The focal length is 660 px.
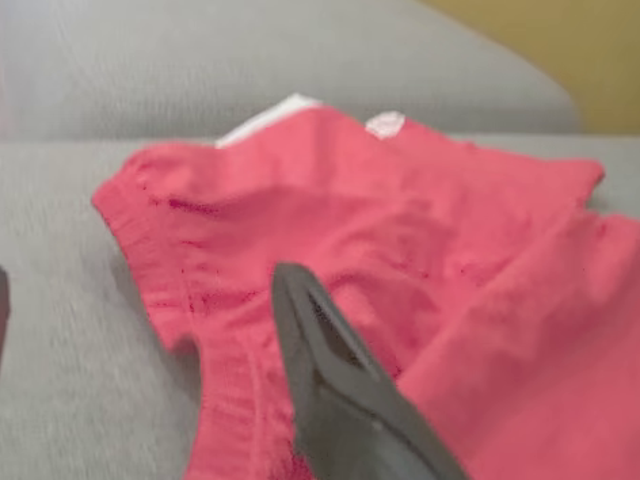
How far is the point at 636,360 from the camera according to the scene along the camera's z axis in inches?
11.35

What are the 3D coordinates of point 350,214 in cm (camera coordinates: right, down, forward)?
(1.2, -1.1, 29.5)

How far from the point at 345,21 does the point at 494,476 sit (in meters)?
0.615

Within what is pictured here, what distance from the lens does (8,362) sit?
0.665 feet

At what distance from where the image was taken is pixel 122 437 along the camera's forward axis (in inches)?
7.64

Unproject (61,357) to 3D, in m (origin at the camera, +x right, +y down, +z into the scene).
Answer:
(-0.086, 0.040, 0.212)

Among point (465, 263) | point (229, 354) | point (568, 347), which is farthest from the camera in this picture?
point (465, 263)

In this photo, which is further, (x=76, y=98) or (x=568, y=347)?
(x=76, y=98)

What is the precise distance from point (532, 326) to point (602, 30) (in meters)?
0.669

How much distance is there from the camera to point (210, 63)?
0.592m

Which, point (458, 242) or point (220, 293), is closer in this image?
point (220, 293)

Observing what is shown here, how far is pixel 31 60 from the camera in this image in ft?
2.238

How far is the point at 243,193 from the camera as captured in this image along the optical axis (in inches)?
10.36

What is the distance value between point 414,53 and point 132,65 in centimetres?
29.9

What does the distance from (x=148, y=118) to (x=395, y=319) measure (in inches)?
14.07

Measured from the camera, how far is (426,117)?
67.1 centimetres

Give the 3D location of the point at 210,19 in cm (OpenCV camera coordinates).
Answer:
(-10.8, -22.2, 66.2)

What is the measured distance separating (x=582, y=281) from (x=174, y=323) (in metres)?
0.157

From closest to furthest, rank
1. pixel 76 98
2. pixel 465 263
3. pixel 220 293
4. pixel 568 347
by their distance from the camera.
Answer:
pixel 220 293 < pixel 568 347 < pixel 465 263 < pixel 76 98

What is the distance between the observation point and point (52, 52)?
62.7cm

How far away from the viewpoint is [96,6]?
676 mm

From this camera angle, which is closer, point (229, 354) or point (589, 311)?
point (229, 354)

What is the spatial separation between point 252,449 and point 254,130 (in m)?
0.249
